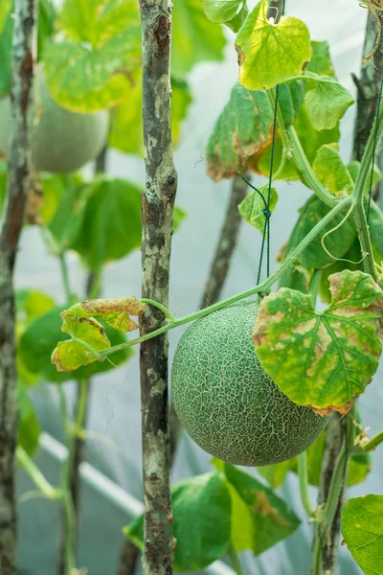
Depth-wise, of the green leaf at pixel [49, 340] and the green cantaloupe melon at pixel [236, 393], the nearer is the green cantaloupe melon.
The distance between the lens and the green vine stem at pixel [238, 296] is 855 mm.
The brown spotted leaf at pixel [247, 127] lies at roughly 962 mm from the camera.
